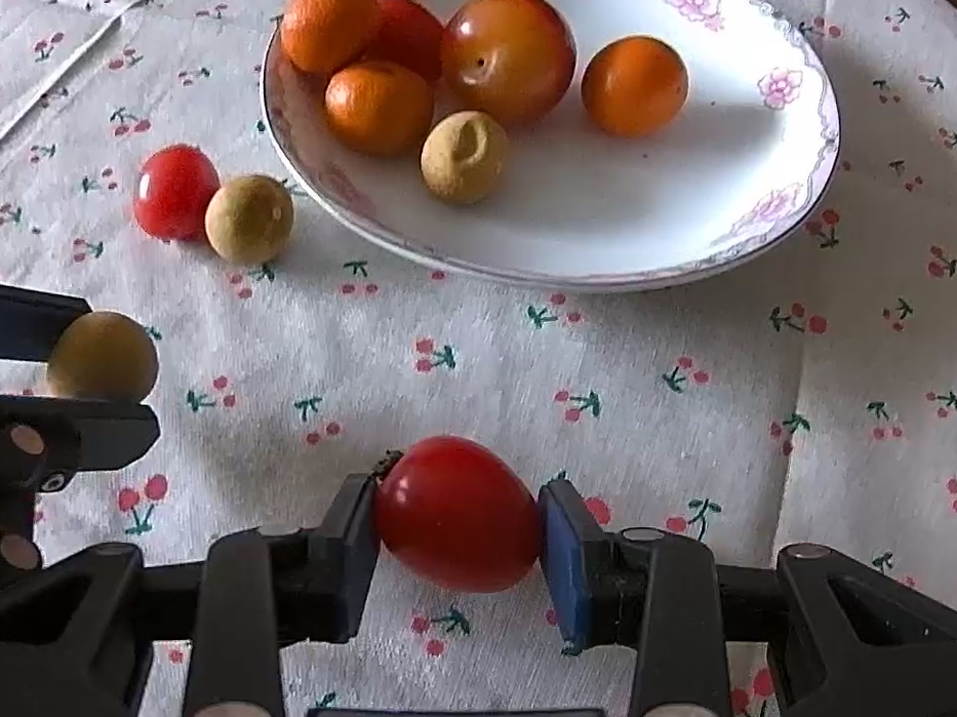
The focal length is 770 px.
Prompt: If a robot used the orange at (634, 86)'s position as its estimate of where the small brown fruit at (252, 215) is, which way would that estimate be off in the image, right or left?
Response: right

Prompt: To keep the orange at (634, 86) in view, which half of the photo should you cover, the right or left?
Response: left

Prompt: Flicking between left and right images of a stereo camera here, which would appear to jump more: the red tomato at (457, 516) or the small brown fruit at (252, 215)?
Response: the red tomato

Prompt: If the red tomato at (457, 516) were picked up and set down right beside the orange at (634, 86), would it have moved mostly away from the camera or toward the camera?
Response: away from the camera

